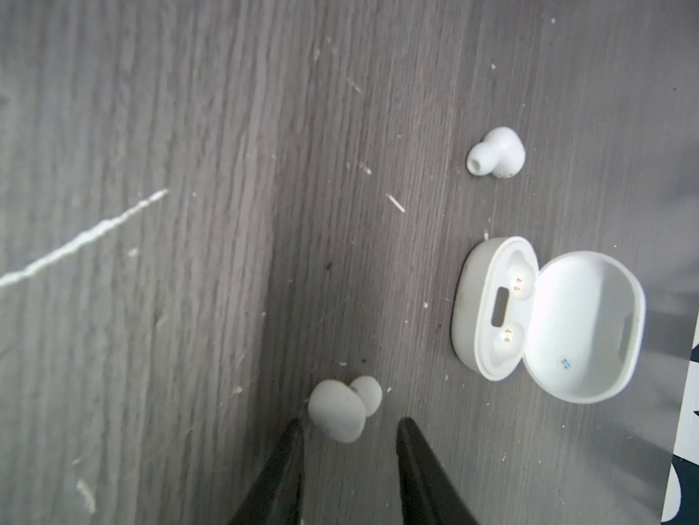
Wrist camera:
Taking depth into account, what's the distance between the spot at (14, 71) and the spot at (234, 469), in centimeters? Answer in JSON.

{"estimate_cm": 10.7}

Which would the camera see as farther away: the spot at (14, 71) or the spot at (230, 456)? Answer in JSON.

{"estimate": "spot at (230, 456)"}

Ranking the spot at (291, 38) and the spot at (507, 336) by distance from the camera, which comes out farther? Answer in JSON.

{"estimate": "spot at (507, 336)"}

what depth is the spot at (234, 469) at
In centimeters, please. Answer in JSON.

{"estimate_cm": 9.0}

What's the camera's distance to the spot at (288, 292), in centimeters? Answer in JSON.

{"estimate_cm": 9.5}

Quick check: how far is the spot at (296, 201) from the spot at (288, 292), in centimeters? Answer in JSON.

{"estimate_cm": 2.7}

